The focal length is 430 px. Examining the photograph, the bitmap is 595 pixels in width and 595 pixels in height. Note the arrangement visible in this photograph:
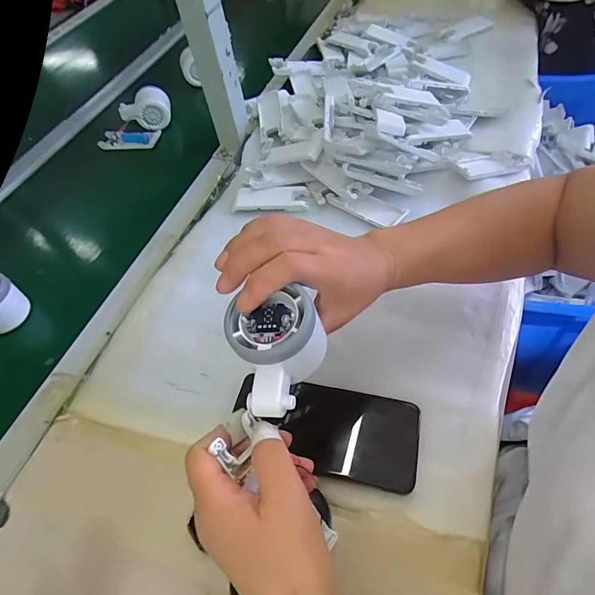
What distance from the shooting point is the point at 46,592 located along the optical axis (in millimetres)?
334

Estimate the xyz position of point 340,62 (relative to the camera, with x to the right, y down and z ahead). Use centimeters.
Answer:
(7.8, -42.7, 77.4)

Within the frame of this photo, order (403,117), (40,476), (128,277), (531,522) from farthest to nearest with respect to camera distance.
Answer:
(403,117), (128,277), (40,476), (531,522)

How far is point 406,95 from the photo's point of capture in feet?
1.937

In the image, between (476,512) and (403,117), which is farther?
(403,117)

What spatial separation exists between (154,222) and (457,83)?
1.734ft

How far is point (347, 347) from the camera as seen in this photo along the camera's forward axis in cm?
42.3

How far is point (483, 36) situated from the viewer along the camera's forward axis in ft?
2.506

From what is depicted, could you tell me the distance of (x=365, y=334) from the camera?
1.414 feet

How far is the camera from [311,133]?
0.622m

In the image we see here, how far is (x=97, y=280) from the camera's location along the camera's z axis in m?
0.653

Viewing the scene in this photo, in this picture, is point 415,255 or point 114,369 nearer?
point 415,255

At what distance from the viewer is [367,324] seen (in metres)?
0.437

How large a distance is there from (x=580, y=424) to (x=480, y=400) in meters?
0.120

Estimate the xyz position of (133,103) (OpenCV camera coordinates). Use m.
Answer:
(-0.281, -0.333, 0.731)

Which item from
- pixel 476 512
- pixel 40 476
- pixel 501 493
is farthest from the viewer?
pixel 501 493

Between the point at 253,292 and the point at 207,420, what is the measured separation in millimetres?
190

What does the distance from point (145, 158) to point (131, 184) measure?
5.1 centimetres

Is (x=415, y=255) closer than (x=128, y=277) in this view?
Yes

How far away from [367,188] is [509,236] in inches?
8.87

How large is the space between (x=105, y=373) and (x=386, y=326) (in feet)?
0.980

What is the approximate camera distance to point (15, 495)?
1.251 ft

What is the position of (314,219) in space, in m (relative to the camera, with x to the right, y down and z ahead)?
(0.022, -0.103, 0.562)
